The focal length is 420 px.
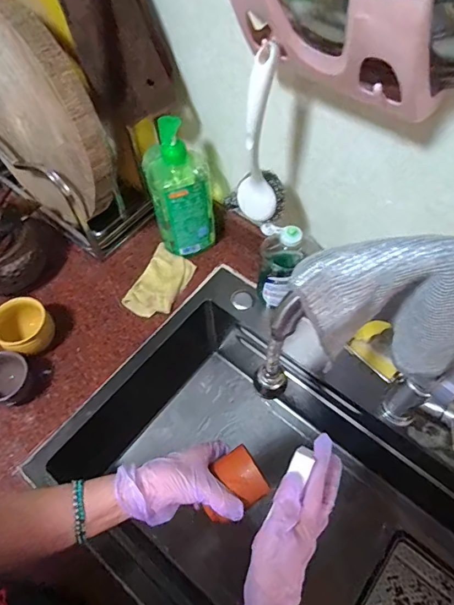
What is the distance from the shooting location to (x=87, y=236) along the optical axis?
2.470 feet

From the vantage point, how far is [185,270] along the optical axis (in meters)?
0.74

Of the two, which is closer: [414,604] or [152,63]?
[152,63]

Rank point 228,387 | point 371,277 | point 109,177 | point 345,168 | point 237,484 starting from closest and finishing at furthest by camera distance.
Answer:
point 371,277, point 237,484, point 345,168, point 109,177, point 228,387

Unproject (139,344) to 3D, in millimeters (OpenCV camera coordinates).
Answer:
(-142, 68, 689)

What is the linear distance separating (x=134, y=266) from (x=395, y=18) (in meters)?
0.57

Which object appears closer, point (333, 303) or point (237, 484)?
point (333, 303)

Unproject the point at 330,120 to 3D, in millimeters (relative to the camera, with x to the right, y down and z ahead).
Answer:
(119, -209, 481)

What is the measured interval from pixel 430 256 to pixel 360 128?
0.24 metres

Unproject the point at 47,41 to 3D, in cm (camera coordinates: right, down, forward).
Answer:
(-21.5, -31.2, 50.5)

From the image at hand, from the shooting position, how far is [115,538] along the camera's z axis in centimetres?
55.8

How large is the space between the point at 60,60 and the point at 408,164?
43.0 cm

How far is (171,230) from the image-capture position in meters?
0.69

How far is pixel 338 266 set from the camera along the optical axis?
0.29 metres

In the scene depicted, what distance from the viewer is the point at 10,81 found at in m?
0.57

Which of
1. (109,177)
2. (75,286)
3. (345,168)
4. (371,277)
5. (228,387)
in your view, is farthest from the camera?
(228,387)

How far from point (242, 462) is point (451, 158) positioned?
1.271 ft

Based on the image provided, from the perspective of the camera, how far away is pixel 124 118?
0.62 meters

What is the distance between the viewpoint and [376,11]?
27.5 cm

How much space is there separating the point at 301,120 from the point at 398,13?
0.801 feet

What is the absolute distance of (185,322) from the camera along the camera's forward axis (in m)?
0.72

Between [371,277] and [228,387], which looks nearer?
[371,277]

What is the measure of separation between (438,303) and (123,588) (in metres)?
0.51
